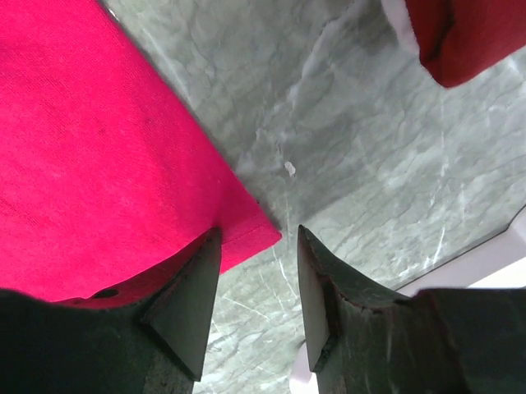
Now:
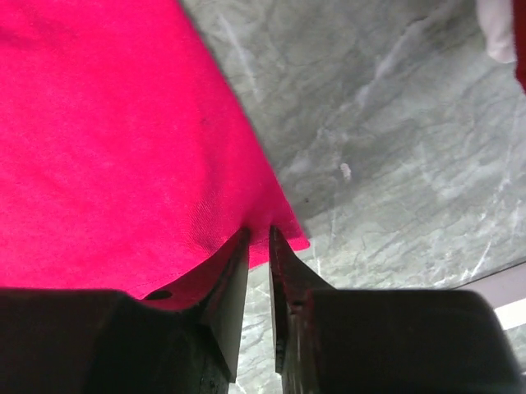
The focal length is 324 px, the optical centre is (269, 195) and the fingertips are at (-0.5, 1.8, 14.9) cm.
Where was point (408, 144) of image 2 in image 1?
[345, 138]
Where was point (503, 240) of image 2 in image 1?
[456, 224]
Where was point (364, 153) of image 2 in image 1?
[305, 150]
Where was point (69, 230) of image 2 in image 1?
[27, 249]
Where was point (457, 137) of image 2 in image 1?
[391, 127]
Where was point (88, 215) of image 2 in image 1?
[45, 231]
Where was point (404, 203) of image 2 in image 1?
[354, 196]
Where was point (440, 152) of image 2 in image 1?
[378, 143]
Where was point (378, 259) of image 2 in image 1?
[339, 255]
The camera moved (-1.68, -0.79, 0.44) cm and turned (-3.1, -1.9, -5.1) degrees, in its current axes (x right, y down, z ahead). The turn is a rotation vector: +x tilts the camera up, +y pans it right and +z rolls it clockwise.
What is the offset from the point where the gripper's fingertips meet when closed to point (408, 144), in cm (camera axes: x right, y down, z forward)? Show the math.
Same point in image 1: (345, 138)
Lens distortion: small
Without the rotation = (345, 138) rotated by (3.1, 1.9, 5.1) degrees = (363, 127)
Shift in x = 363 − 408 = -45 px
Pixels from centre = 363 − 269 = 94 px
Depth = (focal length × move right − pixels from centre × move ahead) / shift = (324 × (-1.68) − 94 × 0.44) / (-45) = (-544.32 − 41.36) / (-45) = -585.68 / (-45) = 13.0 cm
Right of the camera = (x − centre x) × depth / focal length = (408 − 269) × 13.0 / 324 = 5.6 cm
Down from the camera = (y − centre y) × depth / focal length = (144 − 195) × 13.0 / 324 = -2.0 cm
From the fingertips = (right, down, depth) − fingertips = (5.6, -2.0, 13.0) − (-0.5, 1.8, 14.9) = (6.1, -3.8, -1.9) cm
Would the fingertips close on that exact spot? no
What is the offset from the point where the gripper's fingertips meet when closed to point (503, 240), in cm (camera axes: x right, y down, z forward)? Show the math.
Same point in image 1: (456, 224)
Lens distortion: small
Without the rotation = (456, 224) rotated by (3.1, 1.9, 5.1) degrees = (467, 224)
Shift in x = 467 − 503 = -36 px
Pixels from centre = 467 − 269 = 198 px
Depth = (focal length × move right − pixels from centre × move ahead) / shift = (324 × (-1.68) − 198 × 0.44) / (-36) = (-544.32 − 87.12) / (-36) = -631.44 / (-36) = 17.5 cm
Right of the camera ≈ 12.8 cm
Down from the camera ≈ 2.5 cm
From the fingertips = (right, down, depth) − fingertips = (12.8, 2.5, 17.5) − (-0.5, 1.8, 14.9) = (13.3, 0.7, 2.6) cm
Would the fingertips close on that exact spot? no
